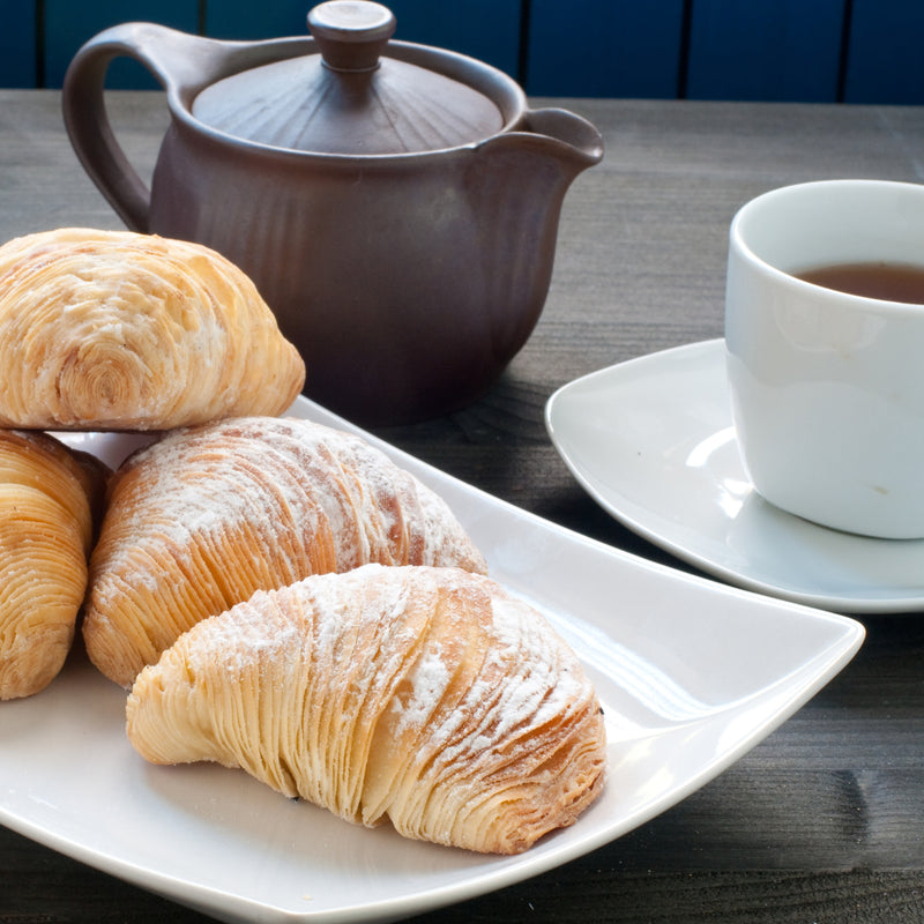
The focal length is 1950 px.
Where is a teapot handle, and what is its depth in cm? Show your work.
Pixel: (172, 75)
Edge pixels: (77, 156), (283, 38)
Size in pixels = √((283 − 77)² + (156 − 38)²) = 237 px
Real size ≈ 7.3 cm
Distance = focal length × real size / size in pixels = 1950 × 7.3 / 237 = 60.1 cm
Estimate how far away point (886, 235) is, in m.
0.57
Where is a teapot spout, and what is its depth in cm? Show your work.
Pixel: (567, 135)
Edge pixels: (527, 111), (602, 157)
Size in pixels = √((602 − 527)² + (157 − 111)²) = 88 px
Real size ≈ 2.6 cm
Distance = focal length × real size / size in pixels = 1950 × 2.6 / 88 = 57.6 cm
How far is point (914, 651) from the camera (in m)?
0.50
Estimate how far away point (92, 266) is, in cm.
47.7
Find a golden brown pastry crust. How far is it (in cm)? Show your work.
Pixel: (387, 703)
Edge pixels: (144, 669), (602, 738)
Size in pixels = √((602 − 144)² + (738 − 669)²) = 463 px
Real size ≈ 10.2 cm
Distance = focal length × real size / size in pixels = 1950 × 10.2 / 463 = 43.0 cm
